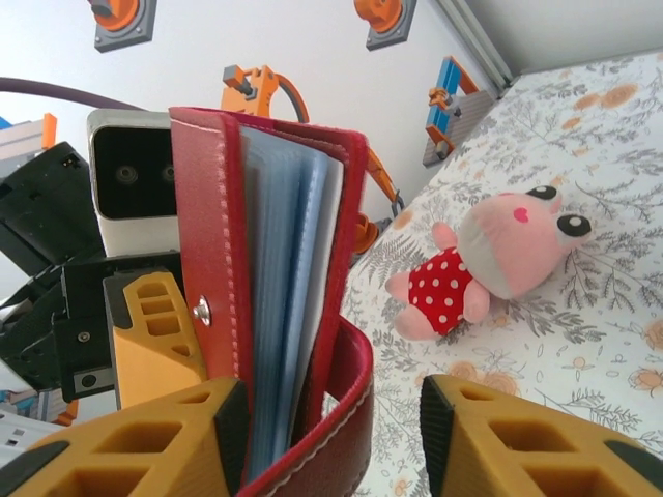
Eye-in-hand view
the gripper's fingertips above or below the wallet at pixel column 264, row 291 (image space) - below
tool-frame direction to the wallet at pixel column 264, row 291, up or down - up
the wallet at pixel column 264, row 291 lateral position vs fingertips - left by 1.5 cm
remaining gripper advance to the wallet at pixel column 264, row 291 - 0.5 cm
